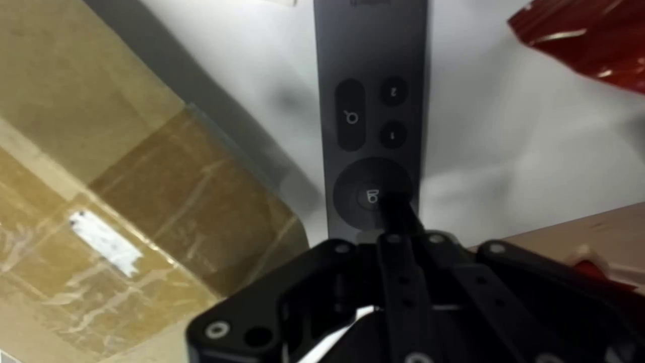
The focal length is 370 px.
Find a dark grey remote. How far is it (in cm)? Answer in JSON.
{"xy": [370, 55], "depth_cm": 15.6}
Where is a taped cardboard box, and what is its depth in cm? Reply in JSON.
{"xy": [151, 201], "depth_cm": 10.9}
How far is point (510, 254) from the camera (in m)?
0.116
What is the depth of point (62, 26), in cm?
10.4
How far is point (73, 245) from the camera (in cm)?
11.2
